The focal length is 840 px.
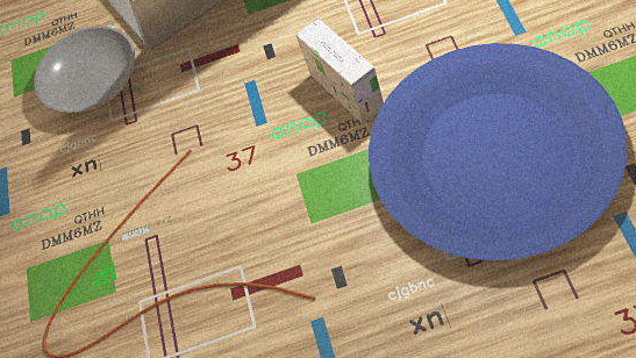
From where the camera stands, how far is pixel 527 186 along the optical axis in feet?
2.569

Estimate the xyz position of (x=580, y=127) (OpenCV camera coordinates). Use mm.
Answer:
(253, -50, 796)

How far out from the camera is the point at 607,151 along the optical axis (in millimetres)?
769

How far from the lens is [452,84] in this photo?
850 millimetres

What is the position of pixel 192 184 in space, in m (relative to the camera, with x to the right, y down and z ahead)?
(-0.130, 0.005, 0.871)

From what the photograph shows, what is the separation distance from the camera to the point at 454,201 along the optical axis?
792 millimetres

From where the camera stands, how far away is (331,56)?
82.4 cm

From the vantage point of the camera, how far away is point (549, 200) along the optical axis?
770mm

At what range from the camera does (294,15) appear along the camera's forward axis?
3.139ft

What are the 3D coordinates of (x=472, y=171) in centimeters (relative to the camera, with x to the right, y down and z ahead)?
(14.9, -0.7, 80.4)

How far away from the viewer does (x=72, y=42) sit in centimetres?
98.3

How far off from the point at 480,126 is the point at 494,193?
0.077m

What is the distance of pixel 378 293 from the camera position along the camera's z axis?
30.21 inches
